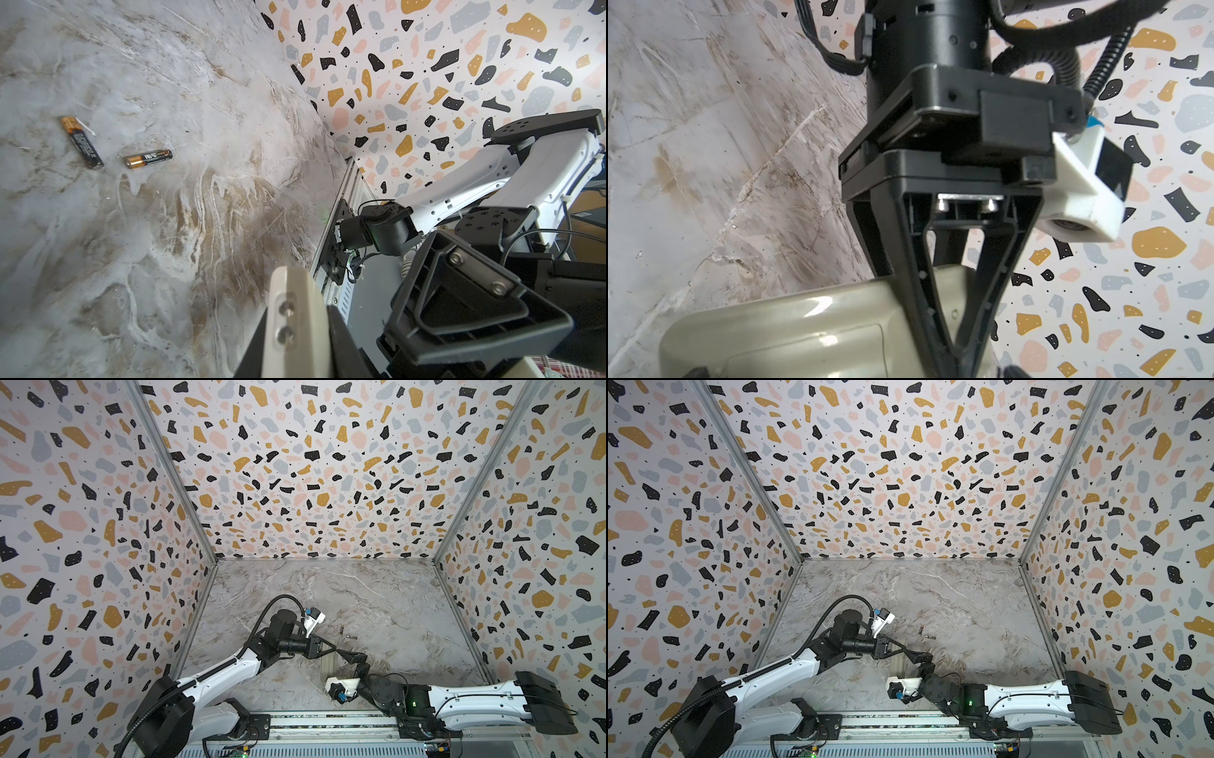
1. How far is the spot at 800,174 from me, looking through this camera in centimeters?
Around 37.3 cm.
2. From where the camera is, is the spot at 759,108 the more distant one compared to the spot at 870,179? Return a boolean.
True
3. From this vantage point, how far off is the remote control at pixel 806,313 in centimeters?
Around 10.0 cm.
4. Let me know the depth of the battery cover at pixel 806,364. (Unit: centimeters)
Around 9.4 cm.
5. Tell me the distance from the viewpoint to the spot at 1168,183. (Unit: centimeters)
Around 61.8 cm.
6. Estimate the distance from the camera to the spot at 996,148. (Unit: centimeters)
Around 10.0 cm.
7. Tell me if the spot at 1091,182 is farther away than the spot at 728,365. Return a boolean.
True
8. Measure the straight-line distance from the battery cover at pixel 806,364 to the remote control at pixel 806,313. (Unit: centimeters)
Around 1.6 cm.
